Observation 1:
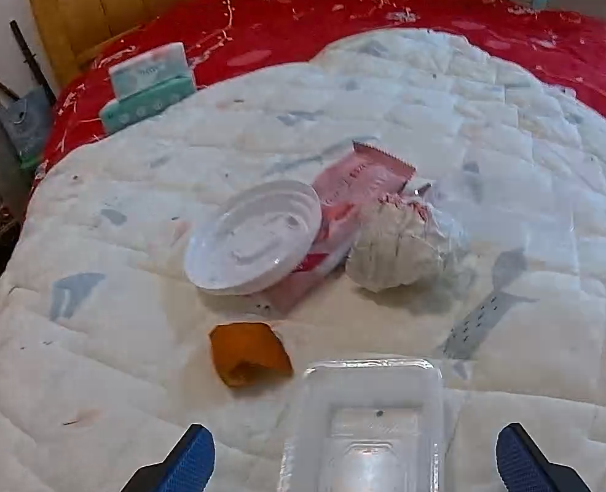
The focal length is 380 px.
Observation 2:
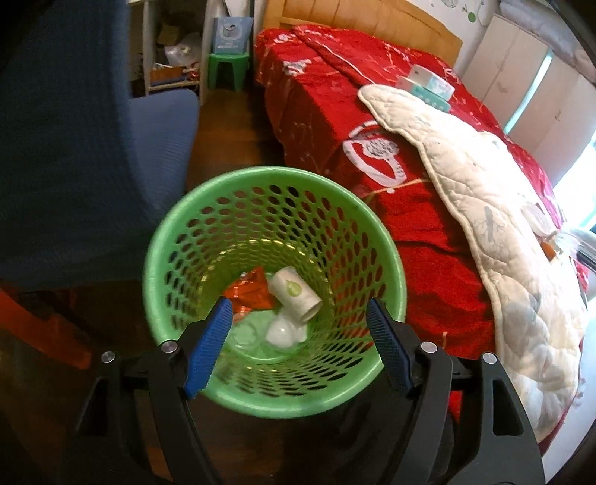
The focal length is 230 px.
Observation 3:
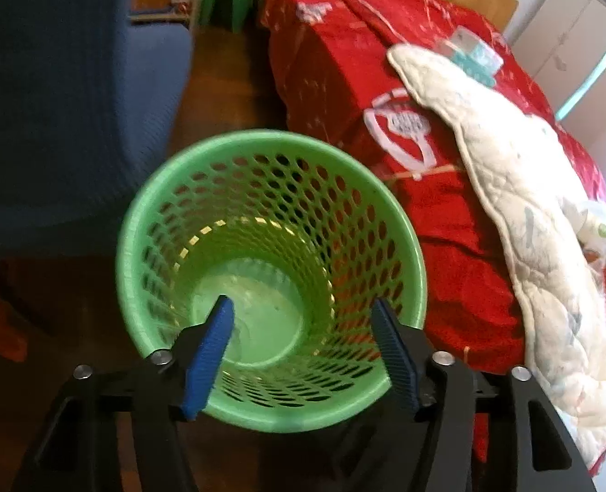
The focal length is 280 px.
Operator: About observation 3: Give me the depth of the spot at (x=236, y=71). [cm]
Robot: About 104 centimeters from the camera.
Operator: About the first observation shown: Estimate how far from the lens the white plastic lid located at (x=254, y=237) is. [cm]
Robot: It's 25 centimeters away.
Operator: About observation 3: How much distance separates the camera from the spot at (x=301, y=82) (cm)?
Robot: Around 60 centimeters.
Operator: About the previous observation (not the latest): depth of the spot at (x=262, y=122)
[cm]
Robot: About 113 centimeters.
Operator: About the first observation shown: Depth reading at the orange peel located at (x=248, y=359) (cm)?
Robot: It's roughly 17 centimeters from the lens.
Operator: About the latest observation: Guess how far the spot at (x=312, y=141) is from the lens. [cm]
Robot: Maybe 28 centimeters.
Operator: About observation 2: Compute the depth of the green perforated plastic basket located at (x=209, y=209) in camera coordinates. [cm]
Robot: About 26 centimeters from the camera.
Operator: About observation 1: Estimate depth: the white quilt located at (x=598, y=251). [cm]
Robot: Estimated at 19 centimeters.
